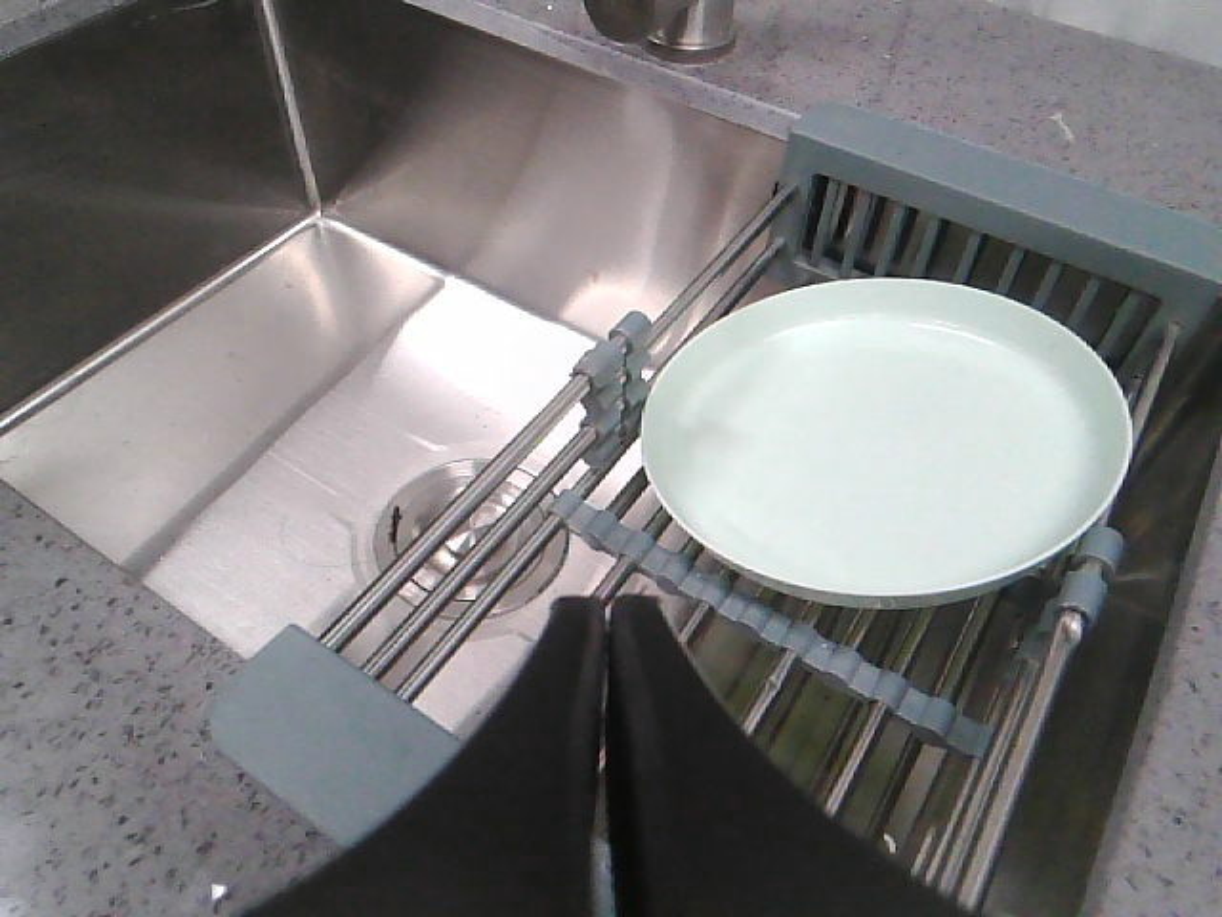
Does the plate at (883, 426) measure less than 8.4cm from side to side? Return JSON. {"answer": false}
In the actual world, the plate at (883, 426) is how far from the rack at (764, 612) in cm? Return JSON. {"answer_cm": 9.8}
